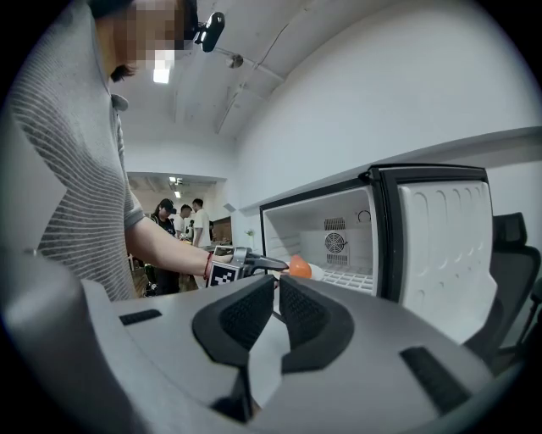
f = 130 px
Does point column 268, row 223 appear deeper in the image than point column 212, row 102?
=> no
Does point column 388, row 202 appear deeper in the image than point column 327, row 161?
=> no
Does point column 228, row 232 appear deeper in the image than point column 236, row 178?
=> yes
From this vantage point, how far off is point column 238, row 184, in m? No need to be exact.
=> 2.3 m
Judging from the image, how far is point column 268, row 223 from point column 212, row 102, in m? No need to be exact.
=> 2.5 m
